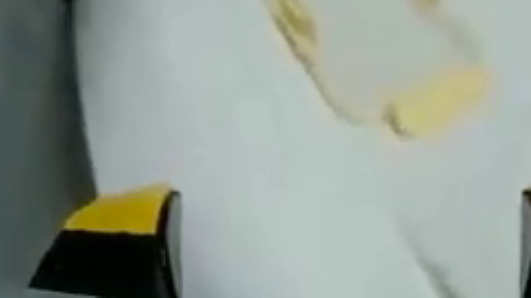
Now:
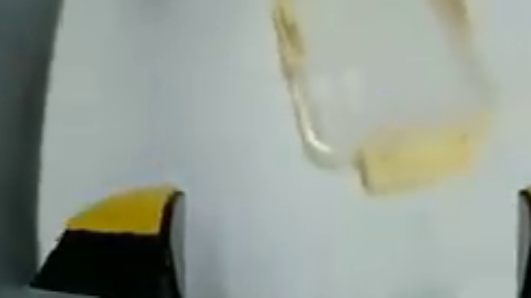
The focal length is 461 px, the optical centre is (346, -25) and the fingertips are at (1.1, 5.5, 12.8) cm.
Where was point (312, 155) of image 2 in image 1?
[343, 117]
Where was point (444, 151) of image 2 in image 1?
[456, 98]
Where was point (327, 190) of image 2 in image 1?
[362, 141]
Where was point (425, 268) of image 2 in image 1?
[459, 190]
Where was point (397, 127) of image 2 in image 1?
[407, 88]
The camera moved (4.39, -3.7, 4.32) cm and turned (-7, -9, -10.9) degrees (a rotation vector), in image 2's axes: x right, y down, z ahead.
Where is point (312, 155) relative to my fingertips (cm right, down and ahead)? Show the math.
Same point in image 1: (343, 117)
Lens distortion: small
Without the rotation = (343, 117) rotated by (7, 9, 10.9) degrees = (394, 62)
Parallax in y = 62 - 155 = -93 px
Pixels from centre = 62 - (-25) = 87 px
Depth = (focal length * move down - pixels from centre * move ahead) / parallax = (461 * (-3.7) - 87 * 4.32) / (-93) = (-1705.7 - 375.84) / (-93) = -2081.54 / (-93) = 22.4 cm
Right of the camera: about -1.8 cm
Down from the camera: about 9.3 cm
Offset = (right, down, depth) - fingertips = (-1.8, 9.3, 22.4) - (1.1, 5.5, 12.8) = (-2.9, 3.8, 9.6) cm
If I closed now, would that point be between the fingertips? no
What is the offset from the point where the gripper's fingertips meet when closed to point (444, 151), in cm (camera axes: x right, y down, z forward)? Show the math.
Same point in image 1: (456, 98)
Lens distortion: too large to triangulate
Estimated depth: about 22.2 cm
Right of the camera: about 5.1 cm
Down from the camera: about 9.1 cm
Offset = (right, down, depth) - fingertips = (5.1, 9.1, 22.2) - (1.1, 5.5, 12.8) = (4.0, 3.6, 9.4) cm
If I closed now, would that point be between the fingertips? no
